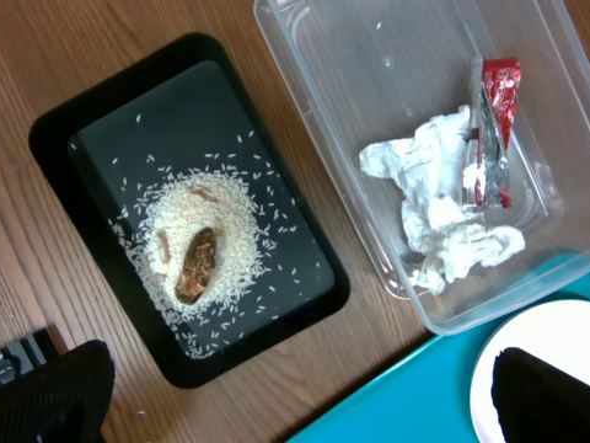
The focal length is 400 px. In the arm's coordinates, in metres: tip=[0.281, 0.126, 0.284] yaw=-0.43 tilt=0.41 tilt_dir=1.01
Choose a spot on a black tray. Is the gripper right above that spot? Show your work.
Black tray: at (178, 90)
Going straight down, the gripper lands at: (286, 242)
Gap right in the image ≈ -0.101 m
Gap up in the image ≈ 0.141 m
Image right, in the arm's axes = (cos(yaw), sin(yaw)) = (cos(-0.43), sin(-0.43)) = (0.909, -0.417)
Image up, in the arm's axes = (-sin(yaw), cos(yaw)) = (0.417, 0.909)
Move = gap right × image right + gap up × image up = -0.101 × (0.909, -0.417) + 0.141 × (0.417, 0.909) = (-0.033, 0.170) m
Target = tip + move = (0.281, 0.126) + (-0.033, 0.170) = (0.248, 0.296) m
Distance to move = √((-0.033)² + 0.170²) = 0.173 m
Lined up (within 0.02 m)? 0.173 ≥ 0.02, so no
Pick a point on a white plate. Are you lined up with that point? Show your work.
White plate: at (572, 332)
Going straight down, the gripper lands at: (286, 242)
Gap right in the image ≈ 0.285 m
Gap up in the image ≈ -0.086 m
Image right, in the arm's axes = (cos(yaw), sin(yaw)) = (cos(-0.43), sin(-0.43)) = (0.909, -0.417)
Image up, in the arm's axes = (-sin(yaw), cos(yaw)) = (0.417, 0.909)
Move = gap right × image right + gap up × image up = 0.285 × (0.909, -0.417) + (-0.086) × (0.417, 0.909) = (0.223, -0.197) m
Target = tip + move = (0.281, 0.126) + (0.223, -0.197) = (0.504, -0.071) m
Distance to move = √(0.223² + (-0.197)²) = 0.298 m
Lined up (within 0.02 m)? 0.298 ≥ 0.02, so no
